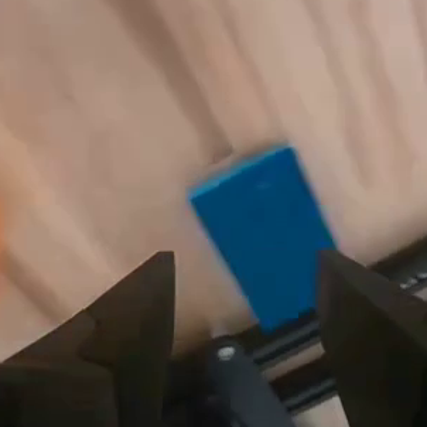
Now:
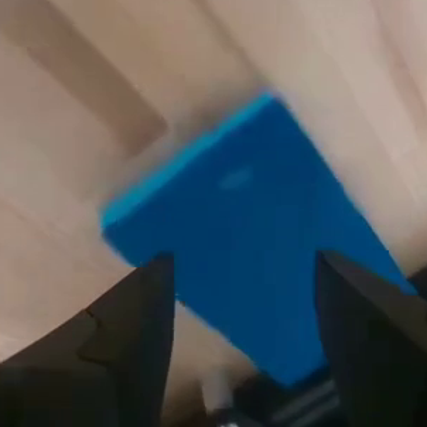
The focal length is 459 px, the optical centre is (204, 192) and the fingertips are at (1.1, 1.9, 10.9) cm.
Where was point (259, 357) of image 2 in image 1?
[255, 303]
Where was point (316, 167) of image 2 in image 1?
[304, 195]
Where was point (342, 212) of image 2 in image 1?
[315, 226]
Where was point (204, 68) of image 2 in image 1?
[254, 120]
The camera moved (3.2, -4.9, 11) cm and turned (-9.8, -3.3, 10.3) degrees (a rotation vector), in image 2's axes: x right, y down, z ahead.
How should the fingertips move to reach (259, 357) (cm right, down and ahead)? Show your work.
Same point in image 1: (255, 303)
Lens distortion: small
Without the rotation = (255, 303) rotated by (9.8, 3.3, -10.3) degrees = (292, 210)
Parallax in y = 210 - 357 = -147 px
Pixels from centre = 210 - 192 = 18 px
Depth = (focal length · move down - pixels from centre · move ahead) / parallax = (459 · (-4.9) - 18 · 11) / (-147) = (-2249.1 - 198) / (-147) = -2447.1 / (-147) = 16.6 cm
Right of the camera = (x - centre x) · depth / focal length = (259 - 204) · 16.6 / 459 = 2.0 cm
Down from the camera = (y - centre y) · depth / focal length = (357 - 192) · 16.6 / 459 = 6.0 cm
From the fingertips = (right, down, depth) - fingertips = (2.0, 6.0, 16.6) - (1.1, 1.9, 10.9) = (0.9, 4.1, 5.7) cm
Between the fingers? no
